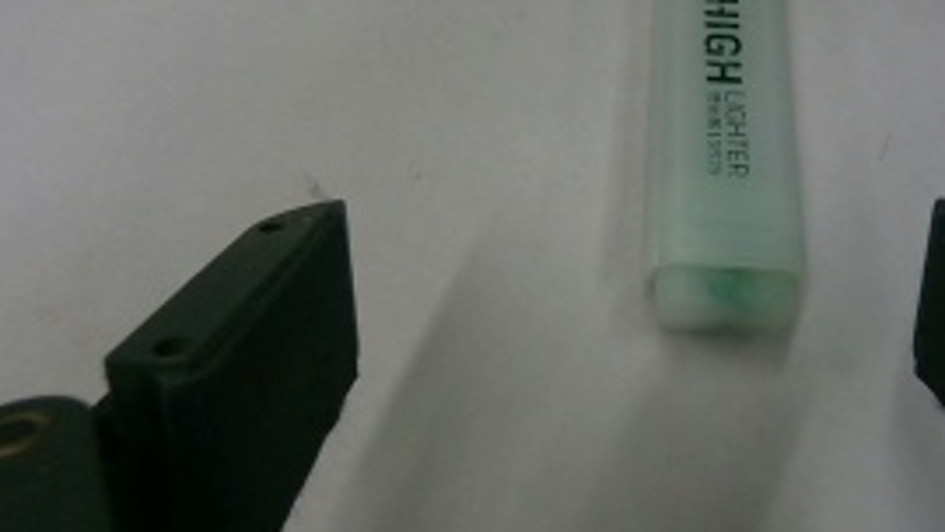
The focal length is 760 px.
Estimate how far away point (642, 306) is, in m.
0.129
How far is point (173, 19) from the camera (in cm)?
15.2
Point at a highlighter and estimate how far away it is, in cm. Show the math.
Location: (726, 99)
Opposite edges: (652, 52), (789, 52)
Size in the image = 789 − 652 = 137 px
Real size ≈ 2.4 cm
Distance = focal length × real size / size in the image = 760 × 2.4 / 137 = 13.3 cm
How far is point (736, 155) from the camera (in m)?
0.124
